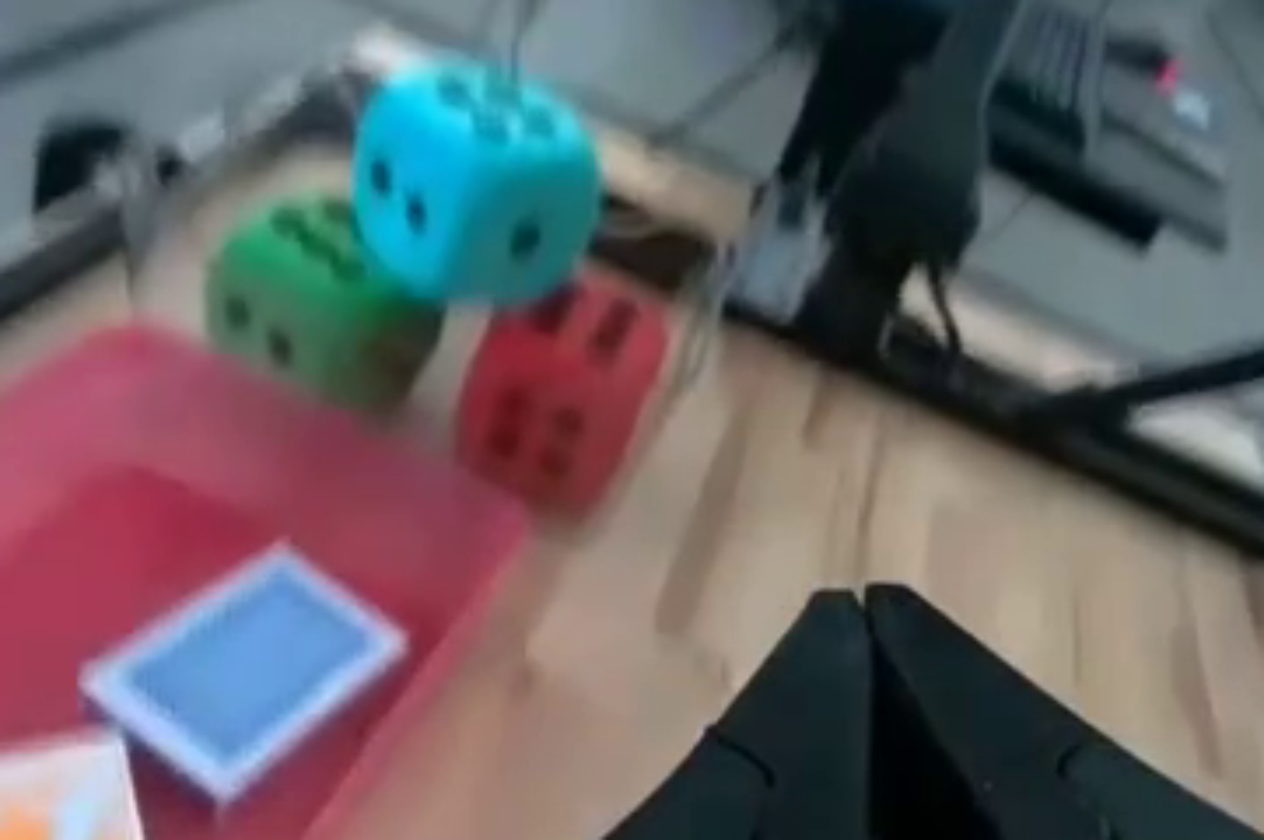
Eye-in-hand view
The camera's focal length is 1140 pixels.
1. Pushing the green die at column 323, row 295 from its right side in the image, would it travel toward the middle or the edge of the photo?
the edge
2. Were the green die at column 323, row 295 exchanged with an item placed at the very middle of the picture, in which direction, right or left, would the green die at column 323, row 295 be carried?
right
